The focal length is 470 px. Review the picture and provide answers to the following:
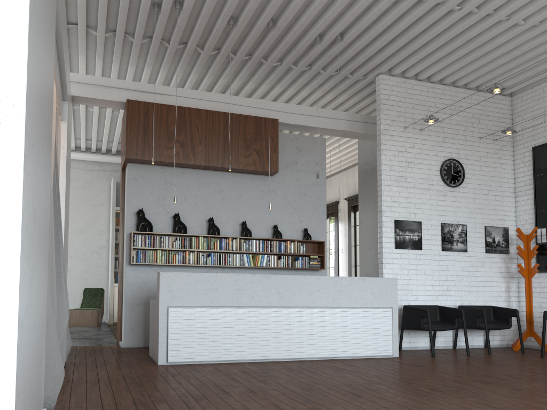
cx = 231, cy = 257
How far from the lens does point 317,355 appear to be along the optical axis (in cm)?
633

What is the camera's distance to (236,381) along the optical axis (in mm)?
4782

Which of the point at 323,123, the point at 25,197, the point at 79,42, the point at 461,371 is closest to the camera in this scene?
the point at 25,197

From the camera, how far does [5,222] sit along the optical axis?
201 cm

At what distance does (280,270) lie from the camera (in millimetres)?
8154

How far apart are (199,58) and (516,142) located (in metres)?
5.84

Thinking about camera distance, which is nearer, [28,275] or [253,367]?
[28,275]

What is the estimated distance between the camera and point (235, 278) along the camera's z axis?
19.9 ft

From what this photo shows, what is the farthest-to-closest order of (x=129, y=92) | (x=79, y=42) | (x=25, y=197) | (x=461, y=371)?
(x=129, y=92)
(x=79, y=42)
(x=461, y=371)
(x=25, y=197)

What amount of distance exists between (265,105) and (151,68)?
2.01m

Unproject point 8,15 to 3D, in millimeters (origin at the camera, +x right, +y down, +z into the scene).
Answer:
(-966, -1065, 2062)

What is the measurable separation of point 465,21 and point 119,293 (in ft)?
21.2

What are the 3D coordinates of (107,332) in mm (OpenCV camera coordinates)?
(-2585, 1576, 9776)

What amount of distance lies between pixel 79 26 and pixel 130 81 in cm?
118

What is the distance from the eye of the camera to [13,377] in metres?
1.98

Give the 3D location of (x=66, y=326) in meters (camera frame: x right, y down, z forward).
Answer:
(-1.81, 0.76, 5.13)

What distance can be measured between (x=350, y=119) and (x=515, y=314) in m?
4.33

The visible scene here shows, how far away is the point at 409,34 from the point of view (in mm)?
6583

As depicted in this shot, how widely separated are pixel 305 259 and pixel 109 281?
20.1 ft

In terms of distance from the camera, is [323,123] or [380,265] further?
[323,123]

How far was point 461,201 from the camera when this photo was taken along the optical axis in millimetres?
8098

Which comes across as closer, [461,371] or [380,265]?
[461,371]

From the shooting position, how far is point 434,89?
807 cm
